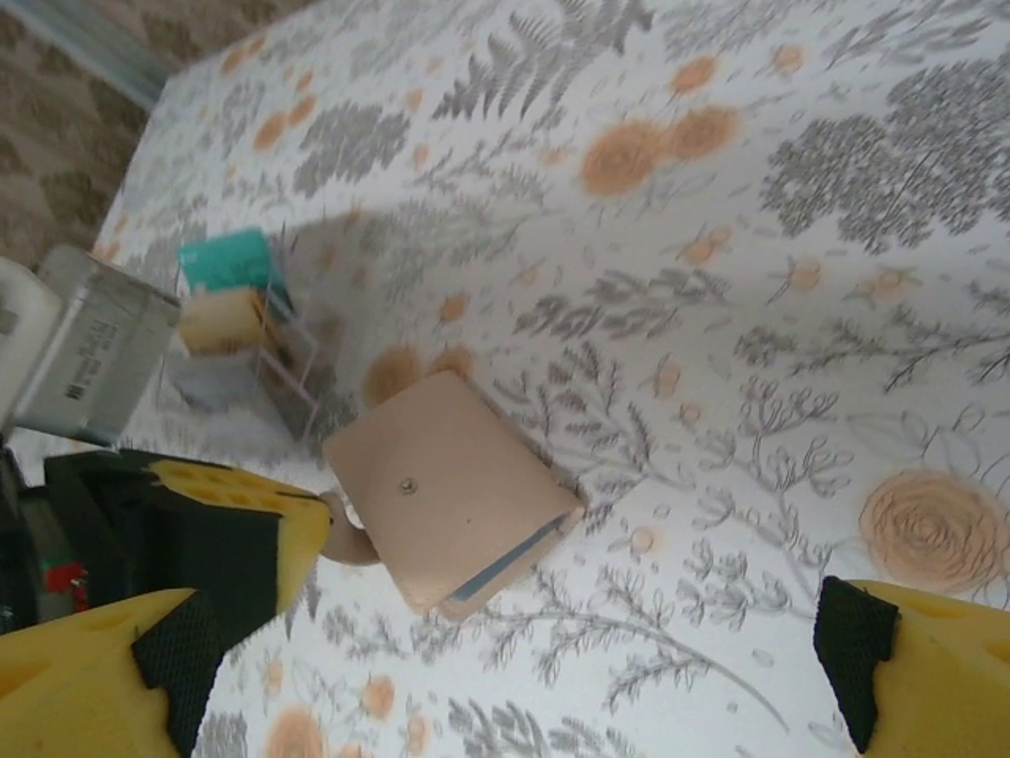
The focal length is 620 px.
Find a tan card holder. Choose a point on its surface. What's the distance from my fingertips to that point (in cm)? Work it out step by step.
Where the fingertips would meet: pixel (517, 613), depth ≈ 9.3 cm
Tan card holder: pixel (461, 509), depth ≈ 25.9 cm
Ahead = object depth - fingertip depth = 25.9 - 9.3 = 16.6 cm
Right of the fingertips ≈ -2.1 cm
Down from the fingertips ≈ 1.9 cm
Distance = sqrt(ahead^2 + right^2 + down^2) = sqrt(16.6^2 + (-2.1)^2 + 1.9^2) = 16.8 cm
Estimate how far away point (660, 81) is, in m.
0.325
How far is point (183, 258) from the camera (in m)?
0.389
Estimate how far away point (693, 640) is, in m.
0.223
